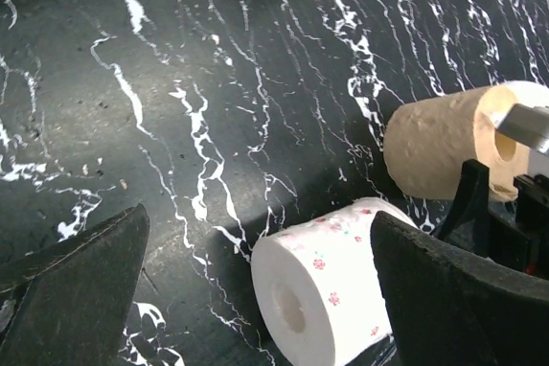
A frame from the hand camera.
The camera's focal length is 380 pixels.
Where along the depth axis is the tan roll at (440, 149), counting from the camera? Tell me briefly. Close to 361 mm.
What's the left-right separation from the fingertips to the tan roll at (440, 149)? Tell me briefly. 173 mm to the right, roughly.
